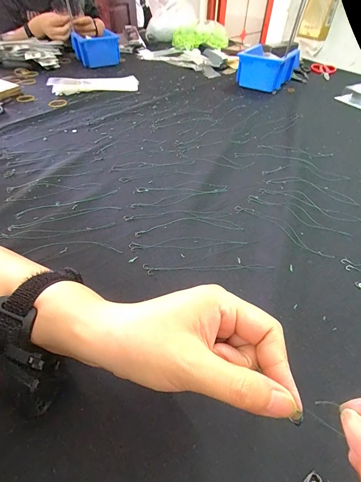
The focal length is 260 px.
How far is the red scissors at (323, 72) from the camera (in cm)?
82.6
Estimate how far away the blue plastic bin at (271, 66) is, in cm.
72.4
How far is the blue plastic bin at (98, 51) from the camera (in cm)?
86.5
